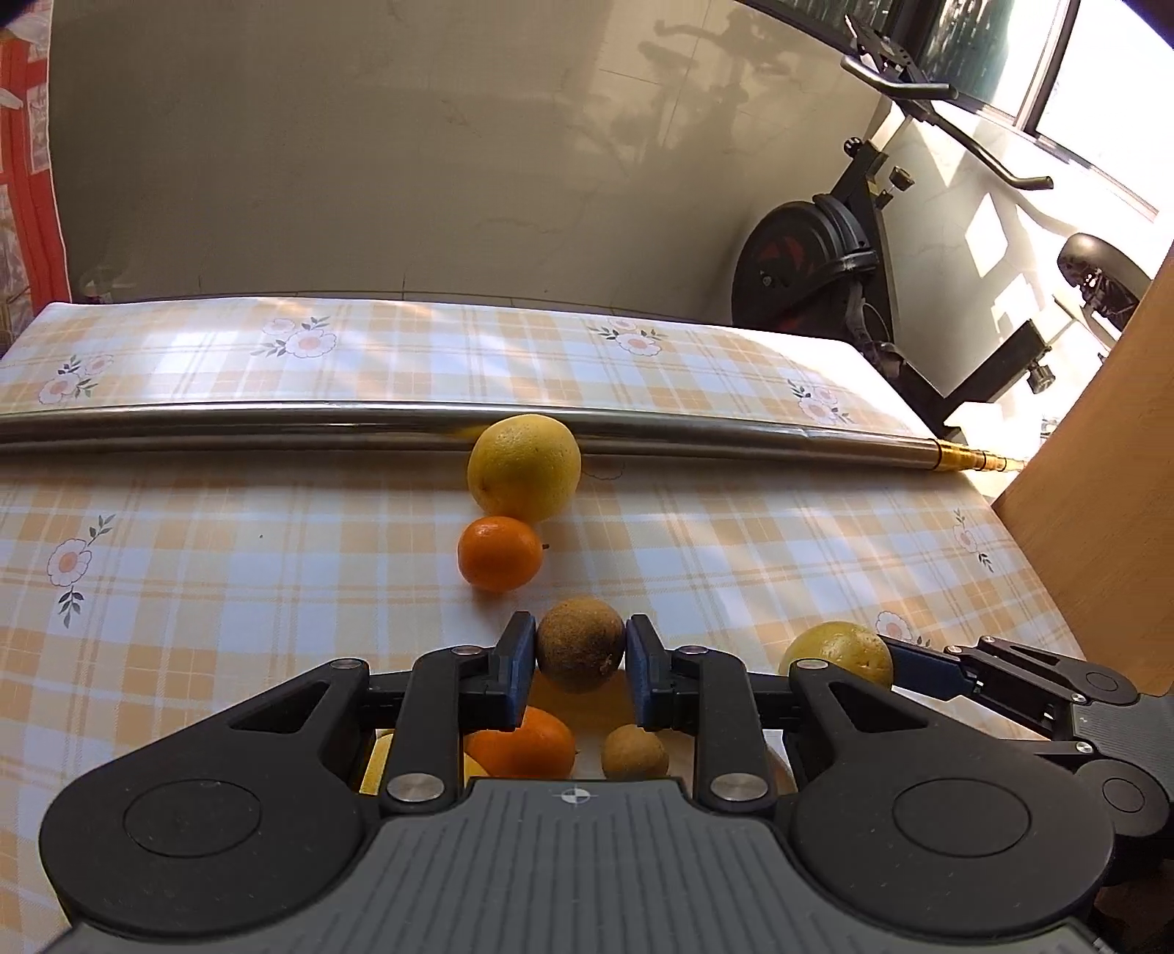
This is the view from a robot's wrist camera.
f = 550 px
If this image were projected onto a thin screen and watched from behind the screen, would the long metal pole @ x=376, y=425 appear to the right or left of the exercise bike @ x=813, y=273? Right
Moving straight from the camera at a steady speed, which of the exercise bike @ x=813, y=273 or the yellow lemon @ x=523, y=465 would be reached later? The exercise bike
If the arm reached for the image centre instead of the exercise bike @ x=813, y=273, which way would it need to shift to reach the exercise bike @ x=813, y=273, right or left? Right
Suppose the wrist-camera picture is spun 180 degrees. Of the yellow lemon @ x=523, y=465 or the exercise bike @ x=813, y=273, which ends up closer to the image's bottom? The exercise bike
